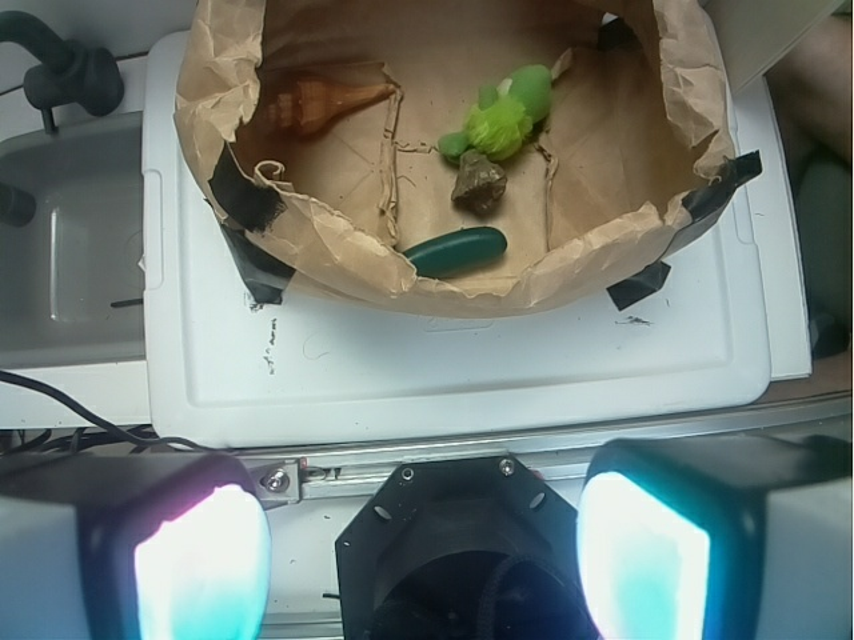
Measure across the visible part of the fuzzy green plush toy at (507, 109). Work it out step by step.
Actual size ≈ 6.5 cm
Opposite edges: (475, 149), (544, 65)
Apparent size = √((544 - 475)² + (149 - 65)²) = 109 px
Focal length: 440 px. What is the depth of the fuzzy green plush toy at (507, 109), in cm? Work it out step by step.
Depth = focal length · actual size / apparent size = 440 · 6.5 / 109 = 26.2 cm
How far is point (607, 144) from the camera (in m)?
0.299
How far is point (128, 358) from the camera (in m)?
0.306
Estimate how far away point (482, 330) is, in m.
0.291
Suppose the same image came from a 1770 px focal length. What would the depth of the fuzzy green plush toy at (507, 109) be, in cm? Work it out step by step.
Depth = focal length · actual size / apparent size = 1770 · 6.5 / 109 = 105.6 cm
